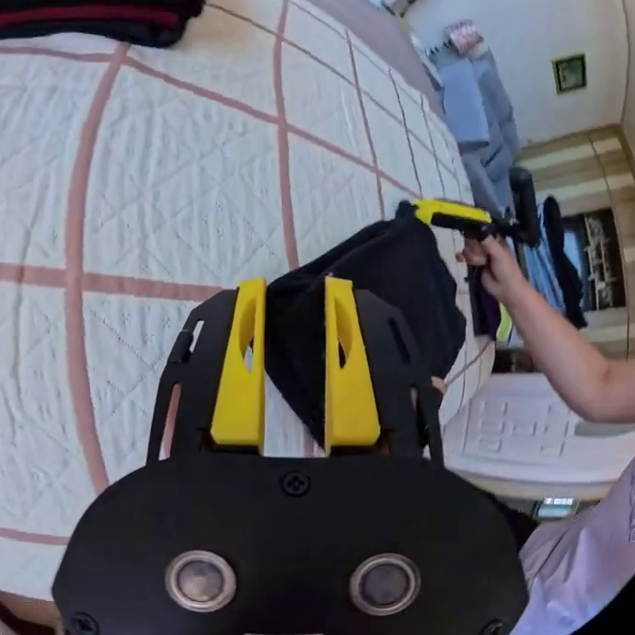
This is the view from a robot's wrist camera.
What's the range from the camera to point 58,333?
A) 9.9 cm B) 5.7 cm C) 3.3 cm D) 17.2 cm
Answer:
A)
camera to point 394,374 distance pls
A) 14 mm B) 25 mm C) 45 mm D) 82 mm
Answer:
D)
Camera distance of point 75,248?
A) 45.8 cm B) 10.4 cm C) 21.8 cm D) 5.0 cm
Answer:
B)
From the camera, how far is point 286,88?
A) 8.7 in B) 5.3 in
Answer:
A)
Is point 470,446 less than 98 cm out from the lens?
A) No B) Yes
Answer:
A)
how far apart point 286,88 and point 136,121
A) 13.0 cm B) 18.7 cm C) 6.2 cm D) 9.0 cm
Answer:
B)
